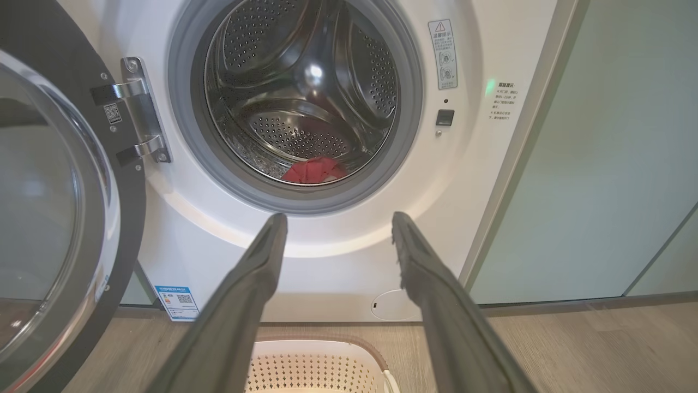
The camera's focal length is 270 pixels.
Between the point at <548, 350> and the steel drum at <305, 98>, the one lying at greater depth is the point at <548, 350>.
The camera sees the point at <179, 183> at a depth of 40.4 cm.
Measured from the camera, the point at <85, 176> is 25.2 cm away.
